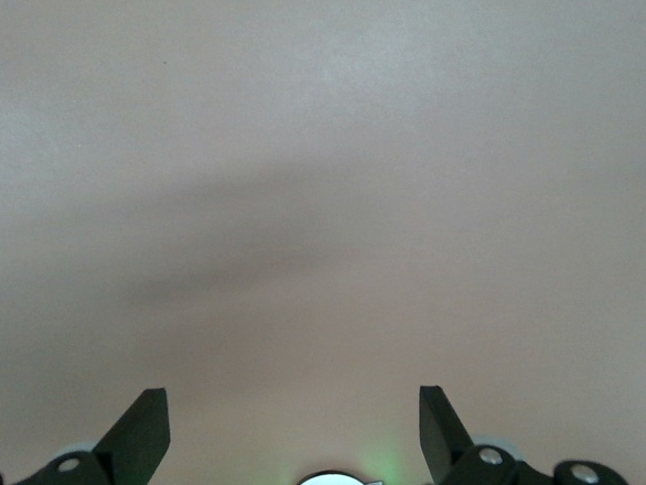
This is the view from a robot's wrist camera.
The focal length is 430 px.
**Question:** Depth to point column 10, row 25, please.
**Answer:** Roughly 19.7 in.

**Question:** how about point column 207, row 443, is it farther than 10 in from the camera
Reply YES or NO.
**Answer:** YES.

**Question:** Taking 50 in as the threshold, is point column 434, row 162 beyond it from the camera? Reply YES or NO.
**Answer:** NO.

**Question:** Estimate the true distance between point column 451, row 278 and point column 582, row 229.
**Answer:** Roughly 7.7 in.

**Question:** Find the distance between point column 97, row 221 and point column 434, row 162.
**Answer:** Roughly 18.1 in.

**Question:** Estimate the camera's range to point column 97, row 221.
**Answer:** Roughly 22.6 in.

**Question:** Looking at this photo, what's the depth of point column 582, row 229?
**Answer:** Roughly 23.5 in.

